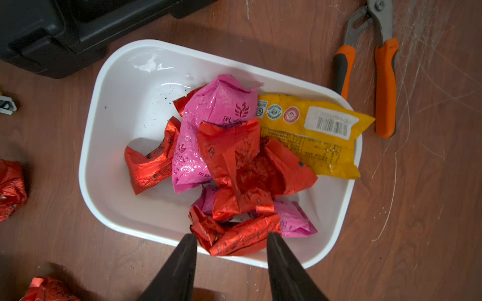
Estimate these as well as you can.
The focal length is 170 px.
- If the camera had to face the red tea bag near (x=151, y=167) squarely, which way would it rotate, right or left?
- left
- To tow the yellow bag near (x=318, y=129) toward the nearer side edge of the picture, do you pull it left?
- no
- If the arm reached for the image centre instead of the white storage box near (x=151, y=72), which way would it be off from the white storage box near (x=151, y=72), right or left?
- right
